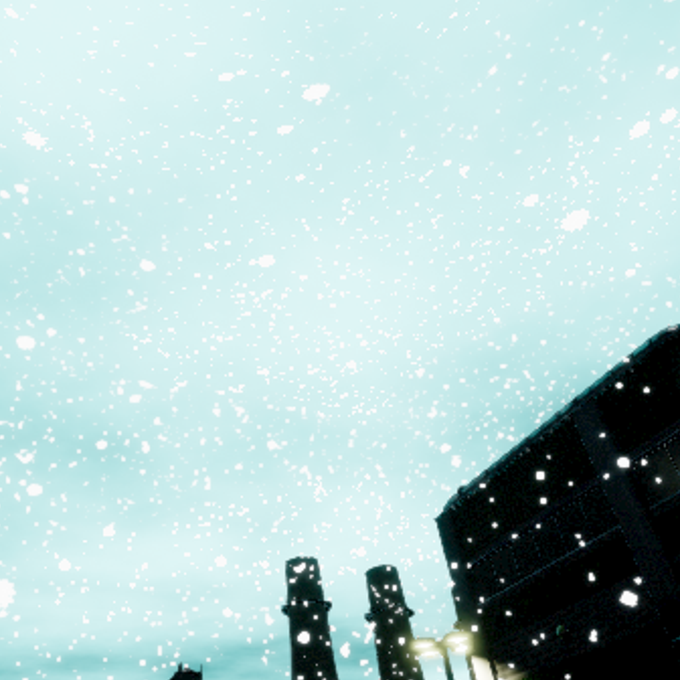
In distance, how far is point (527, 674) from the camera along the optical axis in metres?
22.2

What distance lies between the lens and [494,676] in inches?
912

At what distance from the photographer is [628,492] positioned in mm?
20564

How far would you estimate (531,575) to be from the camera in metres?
23.2

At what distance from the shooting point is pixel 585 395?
24.1m

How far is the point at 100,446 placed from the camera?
28.1ft

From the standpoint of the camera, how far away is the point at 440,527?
27.8m

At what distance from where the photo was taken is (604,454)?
21669mm

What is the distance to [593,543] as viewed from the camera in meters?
21.4
